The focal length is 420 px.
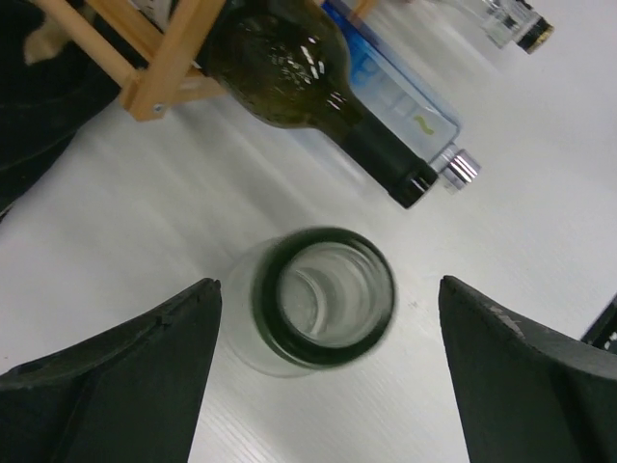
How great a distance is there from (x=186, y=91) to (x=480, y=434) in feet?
0.767

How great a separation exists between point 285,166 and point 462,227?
183 mm

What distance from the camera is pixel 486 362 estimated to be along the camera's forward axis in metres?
0.100

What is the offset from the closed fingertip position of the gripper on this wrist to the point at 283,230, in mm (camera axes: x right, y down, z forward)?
(-29, -20, 240)

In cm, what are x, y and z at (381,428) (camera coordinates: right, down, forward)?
(6.5, 17.4, 36.3)

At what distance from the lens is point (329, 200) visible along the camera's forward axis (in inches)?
15.61

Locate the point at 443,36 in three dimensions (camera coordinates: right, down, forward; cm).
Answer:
(14.8, -21.3, 44.3)

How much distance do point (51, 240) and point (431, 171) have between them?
31.9 cm

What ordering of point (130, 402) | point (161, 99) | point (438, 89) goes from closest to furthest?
point (130, 402)
point (161, 99)
point (438, 89)

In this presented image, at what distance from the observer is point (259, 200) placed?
390mm

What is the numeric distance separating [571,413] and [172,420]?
0.088 metres

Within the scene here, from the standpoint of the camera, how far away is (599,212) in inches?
16.69

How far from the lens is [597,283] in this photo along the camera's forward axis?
0.409 meters

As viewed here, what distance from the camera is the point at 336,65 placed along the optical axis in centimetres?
23.9

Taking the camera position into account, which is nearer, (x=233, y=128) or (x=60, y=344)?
(x=60, y=344)

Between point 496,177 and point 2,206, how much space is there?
1.429 ft

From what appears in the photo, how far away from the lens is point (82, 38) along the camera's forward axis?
0.774ft

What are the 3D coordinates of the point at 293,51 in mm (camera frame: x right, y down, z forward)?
(-8, -99, 230)

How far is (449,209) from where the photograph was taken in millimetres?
407

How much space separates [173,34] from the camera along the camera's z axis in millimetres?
206

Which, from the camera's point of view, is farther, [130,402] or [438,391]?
[438,391]

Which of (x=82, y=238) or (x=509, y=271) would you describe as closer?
(x=82, y=238)

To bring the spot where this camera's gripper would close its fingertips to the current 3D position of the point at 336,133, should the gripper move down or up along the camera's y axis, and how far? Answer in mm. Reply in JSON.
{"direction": "up", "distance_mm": 77}

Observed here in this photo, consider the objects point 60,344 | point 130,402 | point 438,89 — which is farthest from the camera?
point 438,89

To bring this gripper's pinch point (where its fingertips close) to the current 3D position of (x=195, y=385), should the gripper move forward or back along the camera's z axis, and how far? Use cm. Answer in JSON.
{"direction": "back", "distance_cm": 2.7}

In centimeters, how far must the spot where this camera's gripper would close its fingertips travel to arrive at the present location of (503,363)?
7.0
